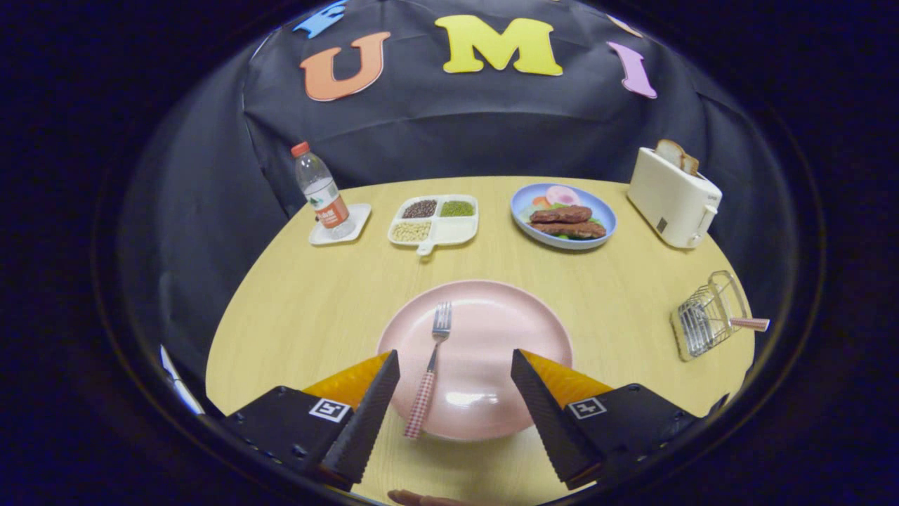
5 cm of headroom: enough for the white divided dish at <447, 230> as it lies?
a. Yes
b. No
a
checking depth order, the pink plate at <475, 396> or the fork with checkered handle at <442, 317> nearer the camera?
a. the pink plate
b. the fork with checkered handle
a
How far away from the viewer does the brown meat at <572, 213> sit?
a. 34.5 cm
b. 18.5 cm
a
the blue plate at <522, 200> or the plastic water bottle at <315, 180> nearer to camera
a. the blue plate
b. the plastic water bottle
b
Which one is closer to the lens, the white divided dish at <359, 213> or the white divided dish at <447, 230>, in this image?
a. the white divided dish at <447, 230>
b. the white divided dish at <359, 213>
a
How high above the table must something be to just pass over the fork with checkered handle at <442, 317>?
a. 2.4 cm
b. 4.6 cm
b
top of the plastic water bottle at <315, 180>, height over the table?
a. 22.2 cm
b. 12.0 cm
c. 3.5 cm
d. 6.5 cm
a
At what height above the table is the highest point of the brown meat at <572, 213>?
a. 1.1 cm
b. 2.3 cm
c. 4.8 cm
c
